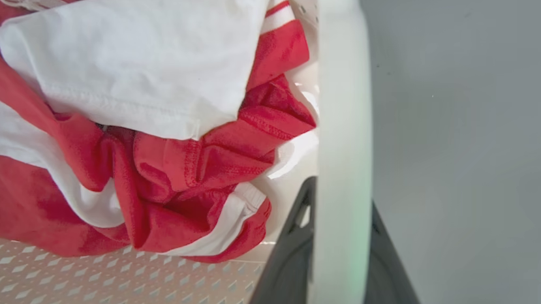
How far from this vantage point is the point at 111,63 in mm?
212

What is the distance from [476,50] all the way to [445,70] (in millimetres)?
31

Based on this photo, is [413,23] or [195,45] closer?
[195,45]

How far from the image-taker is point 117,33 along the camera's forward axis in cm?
20.8

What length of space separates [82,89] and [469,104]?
0.991 feet

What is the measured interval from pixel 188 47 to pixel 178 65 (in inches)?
0.49

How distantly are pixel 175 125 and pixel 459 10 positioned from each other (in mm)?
257

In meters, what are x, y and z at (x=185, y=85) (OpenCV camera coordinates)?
(-0.052, -0.041, 0.212)

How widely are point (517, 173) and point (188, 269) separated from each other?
0.30 m

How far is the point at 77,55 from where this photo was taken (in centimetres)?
21.1

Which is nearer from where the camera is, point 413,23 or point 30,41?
point 30,41

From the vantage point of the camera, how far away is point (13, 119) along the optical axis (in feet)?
0.71

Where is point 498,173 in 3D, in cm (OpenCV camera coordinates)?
(21.5, 1.9, 27.1)

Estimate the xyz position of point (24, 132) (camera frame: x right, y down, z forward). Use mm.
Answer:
(-147, -11, 217)

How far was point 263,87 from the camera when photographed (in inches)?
9.09

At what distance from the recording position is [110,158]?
0.730 ft

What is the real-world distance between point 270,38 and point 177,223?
137 mm

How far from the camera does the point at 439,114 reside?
11.29 inches

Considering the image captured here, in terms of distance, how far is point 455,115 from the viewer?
0.28 metres

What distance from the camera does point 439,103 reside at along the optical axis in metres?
0.28
